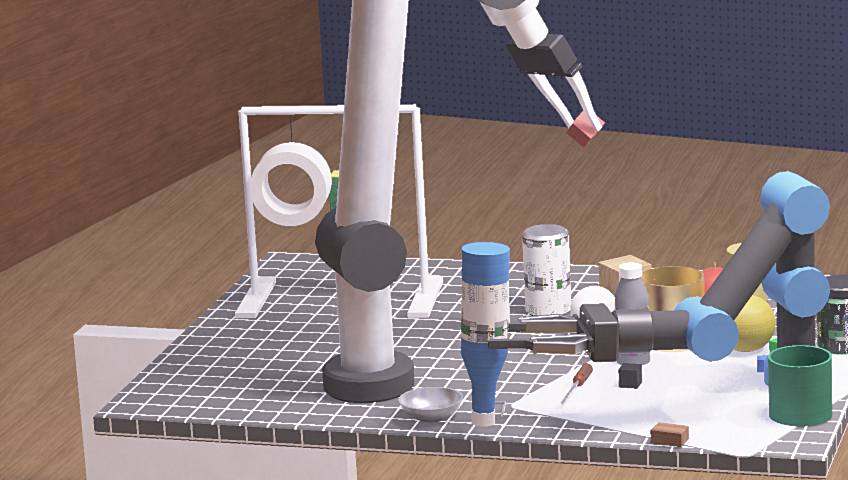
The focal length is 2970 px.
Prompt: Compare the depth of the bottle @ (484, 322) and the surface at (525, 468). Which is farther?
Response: the surface at (525, 468)

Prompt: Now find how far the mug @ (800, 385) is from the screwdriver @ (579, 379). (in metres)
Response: roughly 0.33 meters

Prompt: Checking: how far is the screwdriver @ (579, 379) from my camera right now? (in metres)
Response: roughly 3.96 meters

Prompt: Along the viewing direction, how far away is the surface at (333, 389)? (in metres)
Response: roughly 3.97 meters

